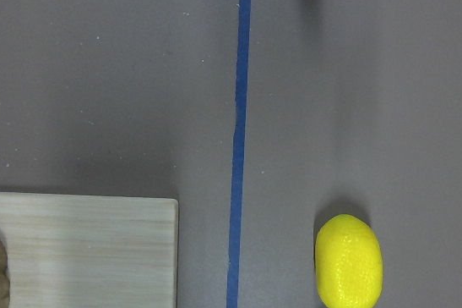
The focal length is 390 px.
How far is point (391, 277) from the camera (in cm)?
34.9
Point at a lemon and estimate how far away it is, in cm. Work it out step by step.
Location: (347, 250)
Opposite edges: (315, 266), (382, 266)
Span in the image = 382 - 315 = 67 px
Real span ≈ 5.3 cm
Distance = focal length * real span / span in the image = 390 * 5.3 / 67 = 30.9 cm
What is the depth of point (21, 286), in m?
0.329
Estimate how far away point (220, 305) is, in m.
0.348
